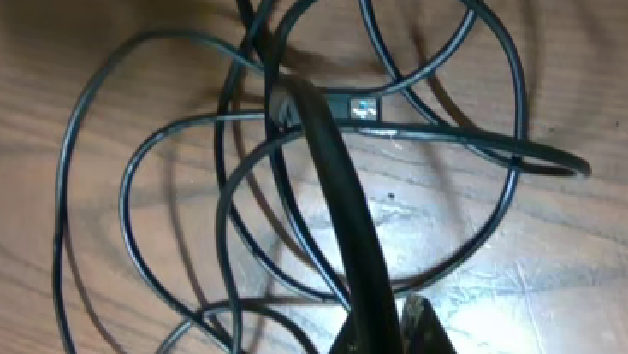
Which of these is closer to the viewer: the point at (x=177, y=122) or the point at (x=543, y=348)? point at (x=543, y=348)
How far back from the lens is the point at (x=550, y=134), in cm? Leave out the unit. 21.9
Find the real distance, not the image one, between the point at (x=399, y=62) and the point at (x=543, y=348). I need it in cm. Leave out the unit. 13.9
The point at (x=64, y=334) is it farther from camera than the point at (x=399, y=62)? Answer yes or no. yes
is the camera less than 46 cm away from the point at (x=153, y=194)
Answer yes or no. yes
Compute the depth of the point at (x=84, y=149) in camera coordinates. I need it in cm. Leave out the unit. 30.9
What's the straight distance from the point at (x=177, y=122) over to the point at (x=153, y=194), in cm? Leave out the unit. 4.2
